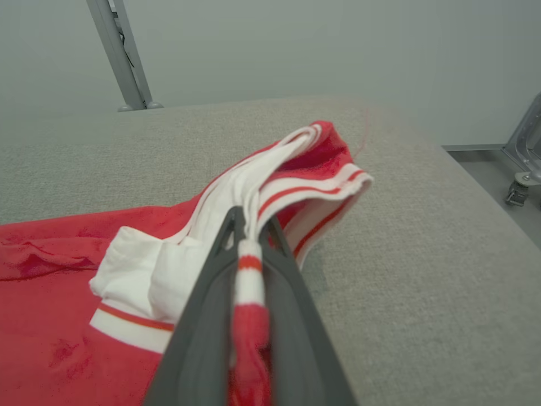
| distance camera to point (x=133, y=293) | 5 inches. |
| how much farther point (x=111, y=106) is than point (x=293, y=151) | 19 inches. |
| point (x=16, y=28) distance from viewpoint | 18 inches. |
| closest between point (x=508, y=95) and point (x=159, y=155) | Point (x=159, y=155). |
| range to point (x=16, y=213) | 8 inches. |
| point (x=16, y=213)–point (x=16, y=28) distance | 20 inches. |
